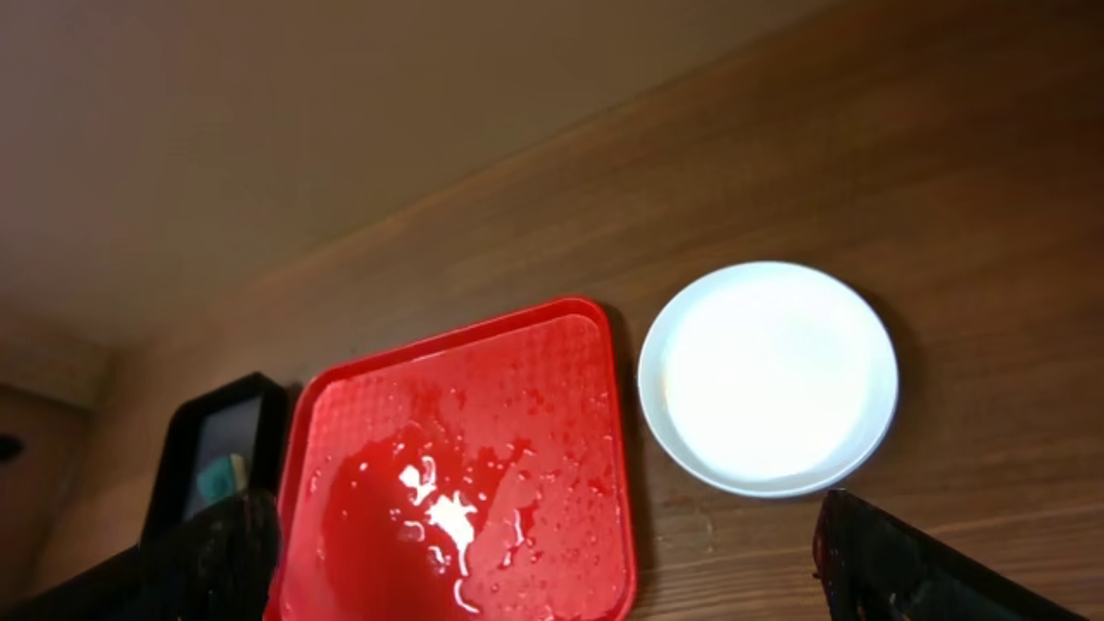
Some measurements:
**Question:** Consider the wet tray seen at column 454, row 501. Is the plate seen at column 768, row 363 to its right or its left in the image?
(A) left
(B) right
**Answer:** B

**Question:** Is the plate seen at column 768, row 363 narrow enough to fit in a gripper that opens to 0.078m?
(A) Yes
(B) No
**Answer:** B

**Question:** In the picture, does the path from the plate seen at column 768, row 363 to the wet tray seen at column 454, row 501 go down or up?
(A) down
(B) up
**Answer:** A

